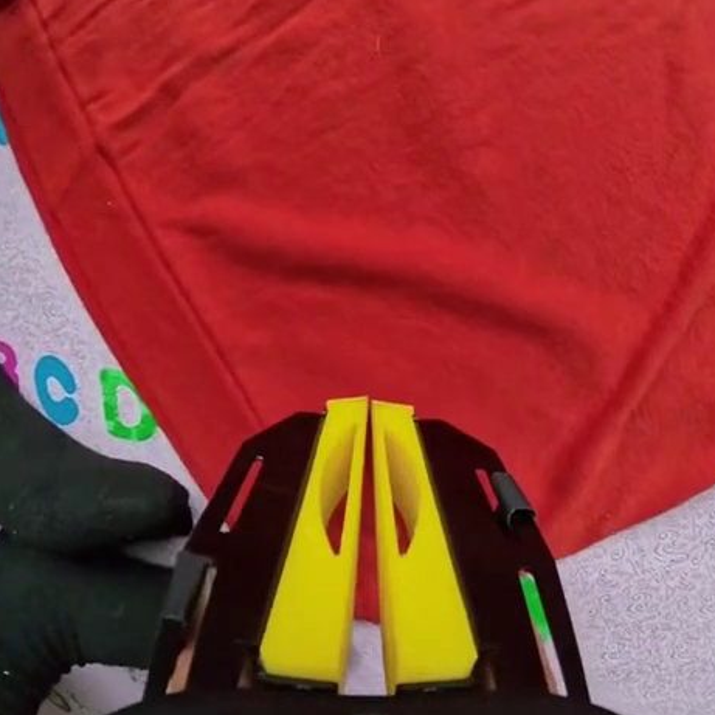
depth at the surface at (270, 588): 6.5 cm
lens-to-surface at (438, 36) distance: 14.2 cm
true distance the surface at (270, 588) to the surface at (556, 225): 14.8 cm
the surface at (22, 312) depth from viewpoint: 20.8 cm
